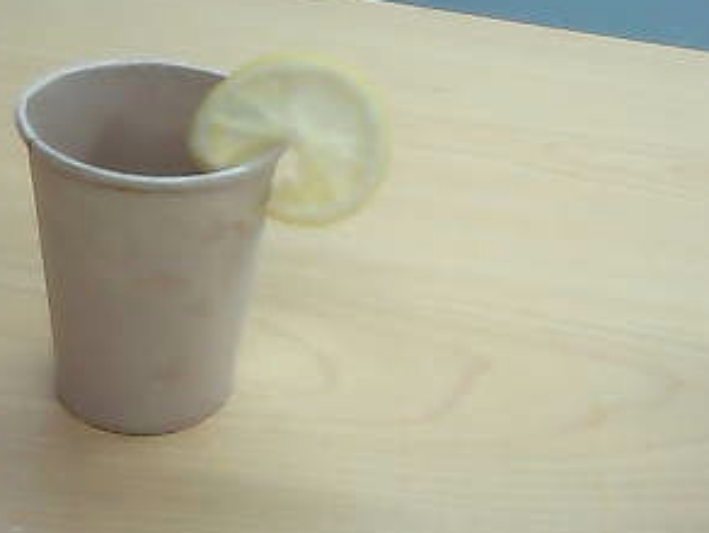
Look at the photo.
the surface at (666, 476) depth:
35.1 cm
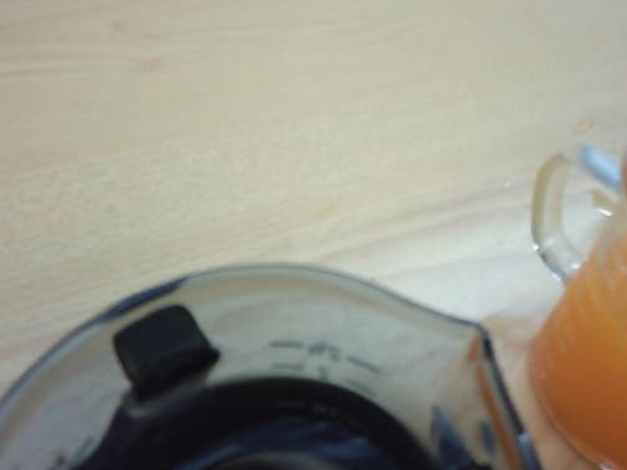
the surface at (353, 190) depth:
18.4 cm
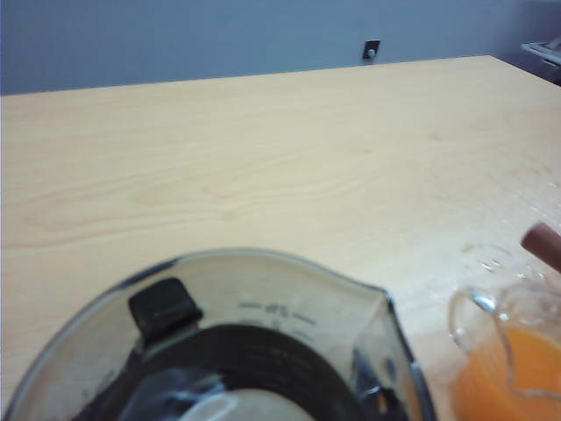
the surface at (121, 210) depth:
27.3 cm
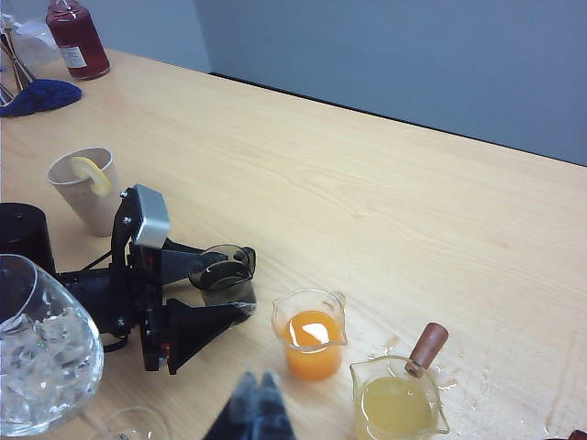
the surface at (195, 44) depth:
233.0 cm
